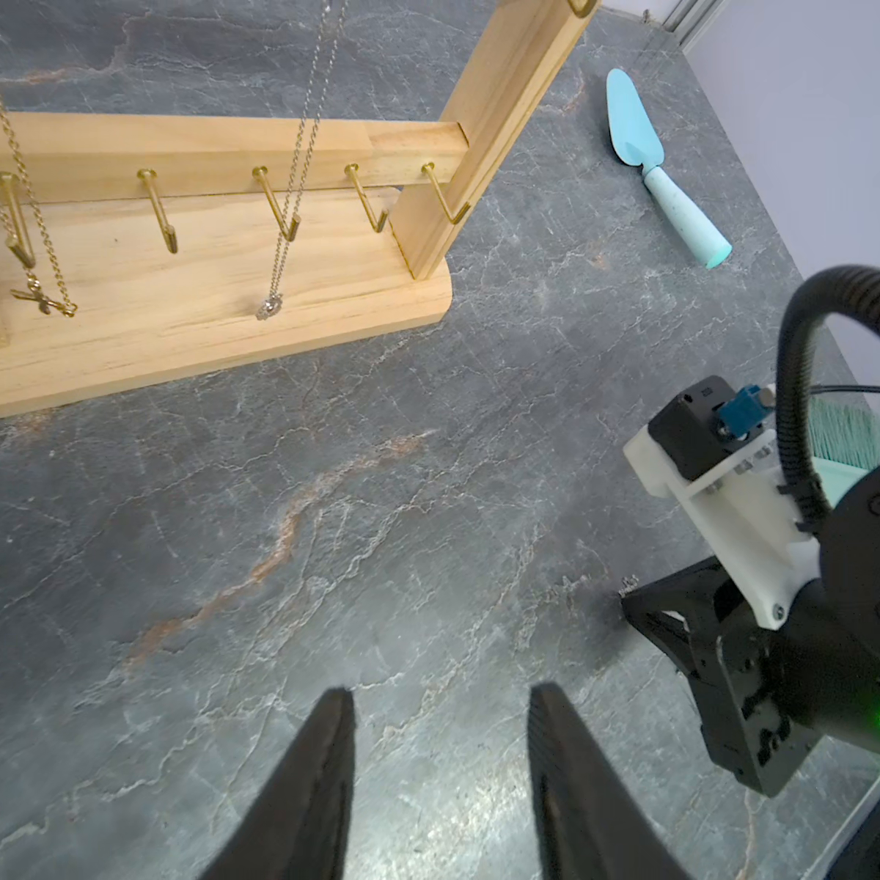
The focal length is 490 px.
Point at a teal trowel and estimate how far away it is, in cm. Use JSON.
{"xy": [634, 136], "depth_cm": 46.8}
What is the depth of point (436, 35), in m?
0.411
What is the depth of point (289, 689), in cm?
21.4
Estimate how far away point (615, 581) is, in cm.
30.6
